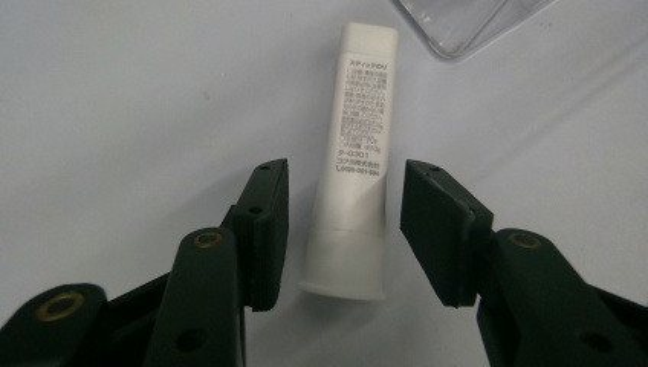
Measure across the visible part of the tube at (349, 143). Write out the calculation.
Physical size: about 8.6 cm
Endpoints: (341, 297), (356, 24)
Apparent size = sqrt((356 - 341)^2 + (297 - 24)^2) = 273 px
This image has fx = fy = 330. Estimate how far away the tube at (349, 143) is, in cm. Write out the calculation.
Distance = focal length * physical size / apparent size = 330 * 8.6 / 273 = 10.4 cm
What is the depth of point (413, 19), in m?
0.132
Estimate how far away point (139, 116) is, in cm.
12.2
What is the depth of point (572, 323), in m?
0.049
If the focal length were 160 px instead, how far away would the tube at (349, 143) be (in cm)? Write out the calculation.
Distance = focal length * physical size / apparent size = 160 * 8.6 / 273 = 5.0 cm
